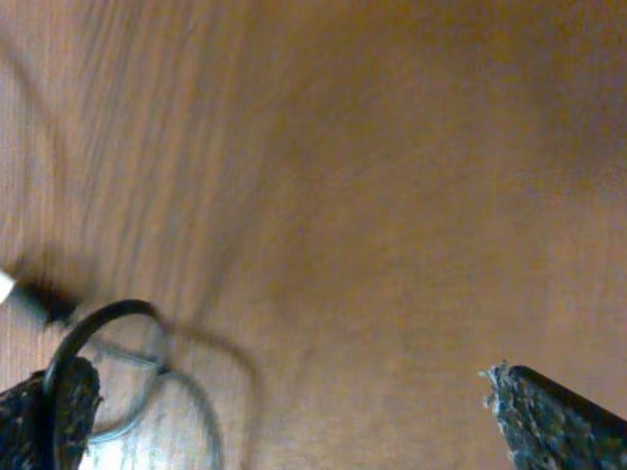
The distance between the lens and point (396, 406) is 16.1 centimeters.
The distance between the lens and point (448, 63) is 15.4 centimeters.
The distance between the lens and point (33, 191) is 15.4 centimeters.
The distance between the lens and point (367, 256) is 15.8 centimeters.
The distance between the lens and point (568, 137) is 15.7 centimeters.
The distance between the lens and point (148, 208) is 15.5 centimeters.
